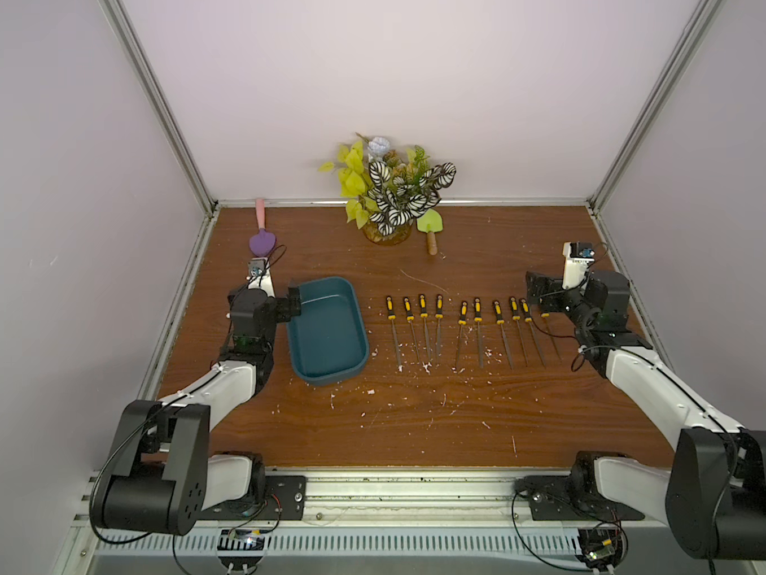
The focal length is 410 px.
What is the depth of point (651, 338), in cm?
100.7
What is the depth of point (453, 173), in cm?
98.9
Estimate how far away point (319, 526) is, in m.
0.729
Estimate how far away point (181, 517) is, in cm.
41.6
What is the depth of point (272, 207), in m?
1.244
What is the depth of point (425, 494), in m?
0.766
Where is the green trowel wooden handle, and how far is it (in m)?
(432, 223), 1.193 m
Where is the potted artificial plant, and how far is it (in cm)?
(384, 190), 90.1 cm
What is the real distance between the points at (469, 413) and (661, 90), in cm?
86.1
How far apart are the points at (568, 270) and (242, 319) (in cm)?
60.1
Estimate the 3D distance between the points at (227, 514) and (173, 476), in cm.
40.1
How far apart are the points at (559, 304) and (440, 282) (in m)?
0.329
